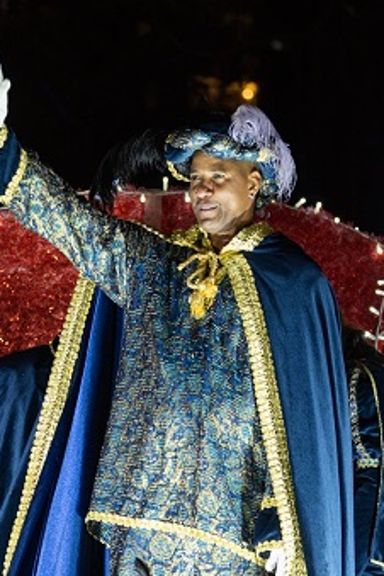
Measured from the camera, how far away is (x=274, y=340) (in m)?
5.05

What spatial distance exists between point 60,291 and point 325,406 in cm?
156

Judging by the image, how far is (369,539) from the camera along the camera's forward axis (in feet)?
17.8

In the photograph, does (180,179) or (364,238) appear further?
(364,238)

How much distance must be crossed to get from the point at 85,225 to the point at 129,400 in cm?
42

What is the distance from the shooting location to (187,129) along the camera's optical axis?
517 centimetres

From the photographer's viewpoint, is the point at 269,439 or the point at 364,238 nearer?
the point at 269,439

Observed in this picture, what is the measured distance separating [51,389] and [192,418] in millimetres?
423

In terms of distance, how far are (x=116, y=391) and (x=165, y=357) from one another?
0.48 feet

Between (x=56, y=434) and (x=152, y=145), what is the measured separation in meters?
0.74

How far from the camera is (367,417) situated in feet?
17.8

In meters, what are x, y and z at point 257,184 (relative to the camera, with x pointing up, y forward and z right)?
(0.25, 5.25, 0.16)

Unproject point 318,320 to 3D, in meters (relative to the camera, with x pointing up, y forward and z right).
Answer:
(-0.08, 5.11, 0.30)

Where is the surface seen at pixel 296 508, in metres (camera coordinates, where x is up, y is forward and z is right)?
(-0.50, 4.89, 0.24)

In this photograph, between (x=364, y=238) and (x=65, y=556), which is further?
(x=364, y=238)

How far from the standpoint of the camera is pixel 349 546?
4.96m

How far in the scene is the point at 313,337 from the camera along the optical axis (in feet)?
16.7

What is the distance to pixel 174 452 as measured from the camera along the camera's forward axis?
4.94 metres

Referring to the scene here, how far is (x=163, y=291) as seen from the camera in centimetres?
509

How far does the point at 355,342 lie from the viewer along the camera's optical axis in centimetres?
557

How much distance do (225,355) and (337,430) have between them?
313 millimetres
